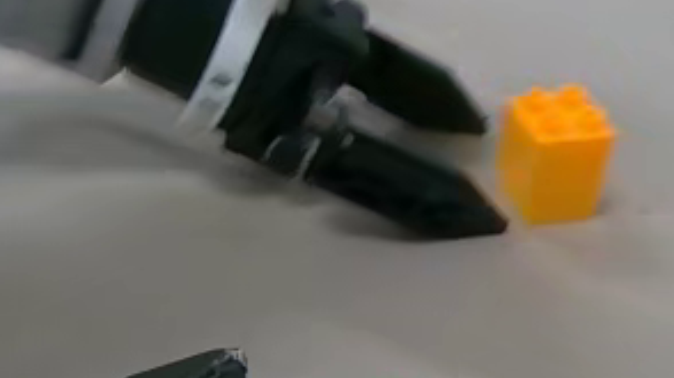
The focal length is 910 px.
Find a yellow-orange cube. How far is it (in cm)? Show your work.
Location: (558, 136)
Edge pixels: (557, 92), (557, 221)
Size in the image = 221 - 92 = 129 px
Physical size ≈ 4.9 cm
Distance from the camera = focal length * physical size / size in the image = 910 * 4.9 / 129 = 34.6 cm
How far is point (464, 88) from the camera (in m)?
0.40
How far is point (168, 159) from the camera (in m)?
0.33
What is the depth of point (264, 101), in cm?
30.0
